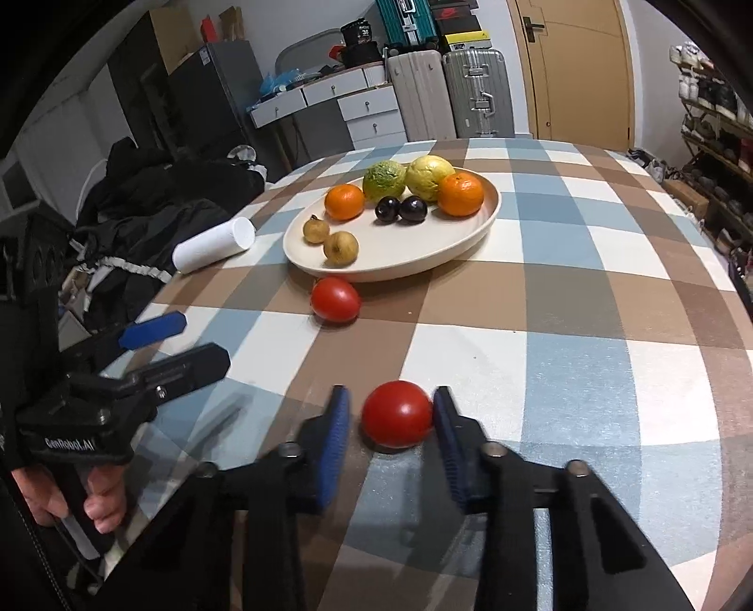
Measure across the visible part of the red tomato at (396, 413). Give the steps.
True span ~ 3.1 cm
Opposite edges: (396, 379), (396, 449)
Span in the image = 449 - 379 = 70 px
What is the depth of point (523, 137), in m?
1.637
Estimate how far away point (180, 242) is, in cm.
53.0
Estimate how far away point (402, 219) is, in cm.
26.0
